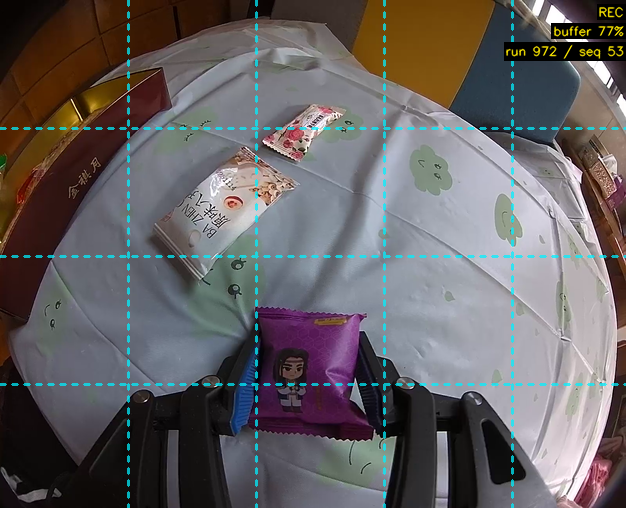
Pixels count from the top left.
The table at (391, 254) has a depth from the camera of 14 cm.
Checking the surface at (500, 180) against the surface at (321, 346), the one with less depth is the surface at (321, 346).
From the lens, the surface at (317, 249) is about 14 cm away.
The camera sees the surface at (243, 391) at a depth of 8 cm.
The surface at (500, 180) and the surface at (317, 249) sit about 24 cm from each other.
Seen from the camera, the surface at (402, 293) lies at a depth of 13 cm.
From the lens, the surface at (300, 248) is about 14 cm away.
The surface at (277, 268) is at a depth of 13 cm.
